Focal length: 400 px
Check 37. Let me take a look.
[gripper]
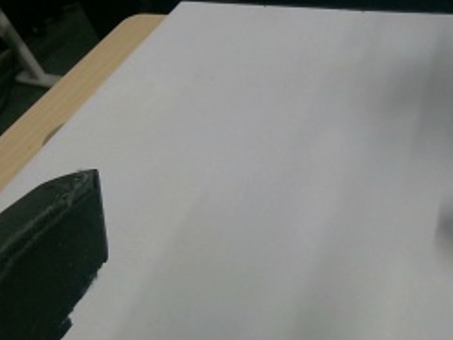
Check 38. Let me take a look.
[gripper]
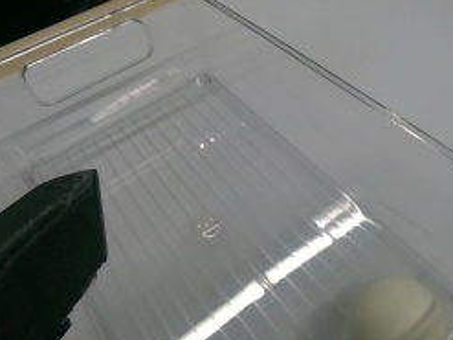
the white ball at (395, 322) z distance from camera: 0.148m.
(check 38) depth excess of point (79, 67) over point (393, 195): 0.128m.
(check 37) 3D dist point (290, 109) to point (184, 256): 0.165m.
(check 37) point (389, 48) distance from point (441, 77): 0.066m.
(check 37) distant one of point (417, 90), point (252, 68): Point (252, 68).
